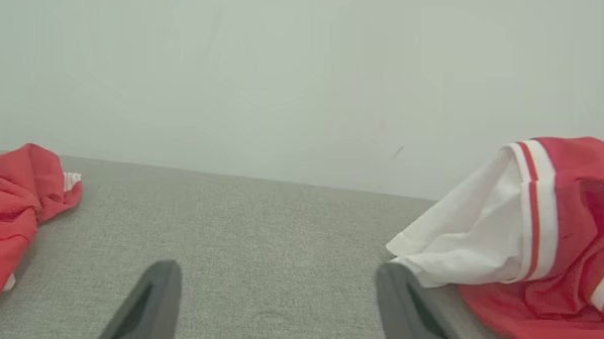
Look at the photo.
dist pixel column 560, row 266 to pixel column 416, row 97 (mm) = 449
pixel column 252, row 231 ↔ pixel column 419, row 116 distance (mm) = 405
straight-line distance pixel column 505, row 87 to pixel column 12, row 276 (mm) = 650
